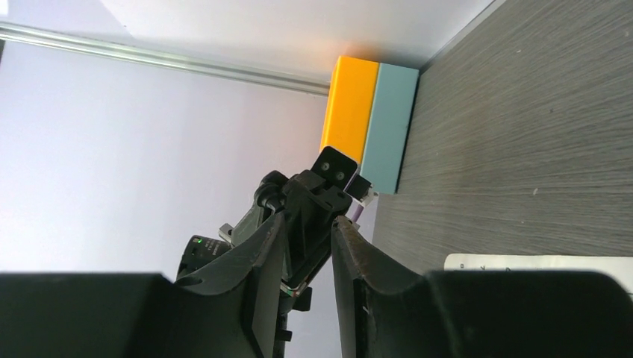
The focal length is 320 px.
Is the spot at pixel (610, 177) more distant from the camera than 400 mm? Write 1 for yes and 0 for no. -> 0
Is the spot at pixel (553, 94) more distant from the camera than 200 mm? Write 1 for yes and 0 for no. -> 1
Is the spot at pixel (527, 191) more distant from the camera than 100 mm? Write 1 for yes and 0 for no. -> 1
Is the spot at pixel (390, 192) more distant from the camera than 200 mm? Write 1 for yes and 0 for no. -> 1
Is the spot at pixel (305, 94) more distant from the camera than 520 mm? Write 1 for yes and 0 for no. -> 1
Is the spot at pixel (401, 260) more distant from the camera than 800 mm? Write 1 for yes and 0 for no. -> 0
